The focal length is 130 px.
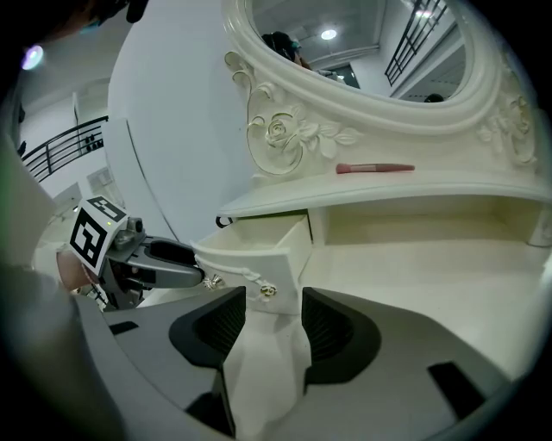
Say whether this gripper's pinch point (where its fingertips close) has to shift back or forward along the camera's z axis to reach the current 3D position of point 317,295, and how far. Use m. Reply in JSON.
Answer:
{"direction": "back", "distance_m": 0.019}

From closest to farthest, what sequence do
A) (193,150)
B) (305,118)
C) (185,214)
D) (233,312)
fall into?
1. (233,312)
2. (305,118)
3. (193,150)
4. (185,214)

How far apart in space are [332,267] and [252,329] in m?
0.12

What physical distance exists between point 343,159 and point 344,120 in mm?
65

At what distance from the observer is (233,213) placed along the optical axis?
19.2 centimetres

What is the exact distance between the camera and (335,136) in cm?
18.1

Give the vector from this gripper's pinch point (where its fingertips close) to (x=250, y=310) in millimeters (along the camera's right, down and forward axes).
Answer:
(-20, 51, 31)

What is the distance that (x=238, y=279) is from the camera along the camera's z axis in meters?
0.12

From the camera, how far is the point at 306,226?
0.17 m

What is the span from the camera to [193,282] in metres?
0.15

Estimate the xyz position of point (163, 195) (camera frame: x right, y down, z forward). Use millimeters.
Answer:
(-761, -193, 737)

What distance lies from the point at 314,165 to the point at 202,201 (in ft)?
1.59

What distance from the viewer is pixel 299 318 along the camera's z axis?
113mm

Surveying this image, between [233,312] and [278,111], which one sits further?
[278,111]

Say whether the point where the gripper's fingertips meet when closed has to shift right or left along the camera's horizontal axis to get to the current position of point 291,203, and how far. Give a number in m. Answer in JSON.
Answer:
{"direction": "right", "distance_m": 0.028}

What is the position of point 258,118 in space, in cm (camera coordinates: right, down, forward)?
(-3.0, -21.1, 21.8)

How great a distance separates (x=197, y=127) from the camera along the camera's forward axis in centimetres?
33.2

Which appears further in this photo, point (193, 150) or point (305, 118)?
point (193, 150)

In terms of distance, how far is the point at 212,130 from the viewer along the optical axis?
1.035ft

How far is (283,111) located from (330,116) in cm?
8.4

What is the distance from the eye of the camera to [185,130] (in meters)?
0.36

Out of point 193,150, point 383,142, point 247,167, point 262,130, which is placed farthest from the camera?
point 193,150

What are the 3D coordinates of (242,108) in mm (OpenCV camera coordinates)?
(-73, -278, 251)

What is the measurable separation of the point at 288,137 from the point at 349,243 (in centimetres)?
20.2

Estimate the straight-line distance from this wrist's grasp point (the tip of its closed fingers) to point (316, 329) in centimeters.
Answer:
5.5

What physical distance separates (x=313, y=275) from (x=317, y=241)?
5.4cm

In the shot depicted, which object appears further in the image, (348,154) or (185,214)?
(185,214)
